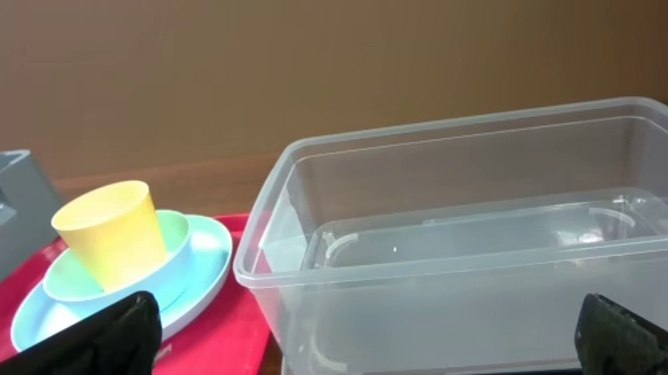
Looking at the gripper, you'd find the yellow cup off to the left in this shot.
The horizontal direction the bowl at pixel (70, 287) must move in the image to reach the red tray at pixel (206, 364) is right.
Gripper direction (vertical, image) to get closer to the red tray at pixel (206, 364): down.
